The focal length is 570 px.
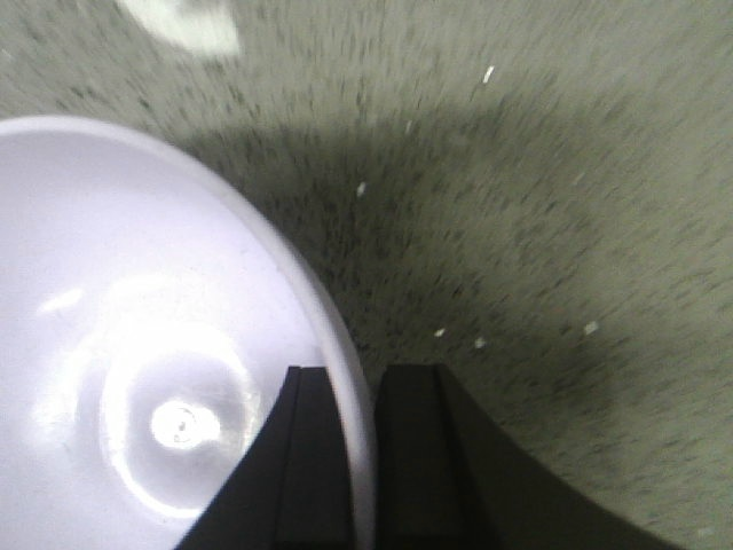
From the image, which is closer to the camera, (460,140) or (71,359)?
(71,359)

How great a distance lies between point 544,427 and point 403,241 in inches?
3.09

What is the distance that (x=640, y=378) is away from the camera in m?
0.196

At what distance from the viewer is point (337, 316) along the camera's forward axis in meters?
0.101

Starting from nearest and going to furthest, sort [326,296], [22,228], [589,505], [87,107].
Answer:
[589,505] → [326,296] → [22,228] → [87,107]

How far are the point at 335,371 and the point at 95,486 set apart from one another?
104 mm

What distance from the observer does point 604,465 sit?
0.192 m

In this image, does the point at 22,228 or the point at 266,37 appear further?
the point at 266,37

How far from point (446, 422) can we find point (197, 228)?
78 millimetres

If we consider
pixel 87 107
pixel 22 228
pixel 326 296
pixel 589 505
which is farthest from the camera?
pixel 87 107

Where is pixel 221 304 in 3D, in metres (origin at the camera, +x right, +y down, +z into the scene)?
(-0.038, 0.013, 0.148)

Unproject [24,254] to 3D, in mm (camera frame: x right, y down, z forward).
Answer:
(-86, 0, 144)

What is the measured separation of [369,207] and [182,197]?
3.03 inches

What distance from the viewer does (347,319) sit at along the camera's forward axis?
0.625ft

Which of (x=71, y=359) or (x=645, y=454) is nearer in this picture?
(x=71, y=359)

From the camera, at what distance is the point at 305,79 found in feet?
0.642

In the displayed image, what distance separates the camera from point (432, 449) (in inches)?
3.37

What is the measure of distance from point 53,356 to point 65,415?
17 millimetres

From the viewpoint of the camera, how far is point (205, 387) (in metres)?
0.155

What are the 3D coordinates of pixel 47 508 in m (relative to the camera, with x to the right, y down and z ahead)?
(-0.085, 0.067, 0.152)

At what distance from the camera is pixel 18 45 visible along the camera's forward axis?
0.621 ft

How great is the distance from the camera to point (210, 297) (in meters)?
0.149

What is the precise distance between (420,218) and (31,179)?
0.115 m
